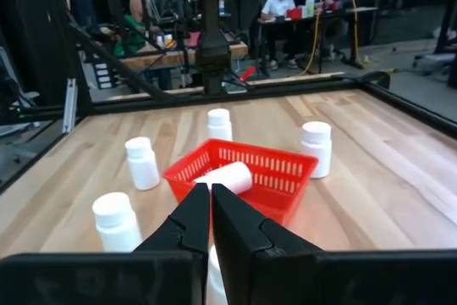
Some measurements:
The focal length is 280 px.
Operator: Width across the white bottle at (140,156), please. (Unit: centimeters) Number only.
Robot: 3.7
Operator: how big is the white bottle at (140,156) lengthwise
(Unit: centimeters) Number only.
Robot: 7.6
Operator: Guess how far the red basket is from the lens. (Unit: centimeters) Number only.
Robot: 34.0
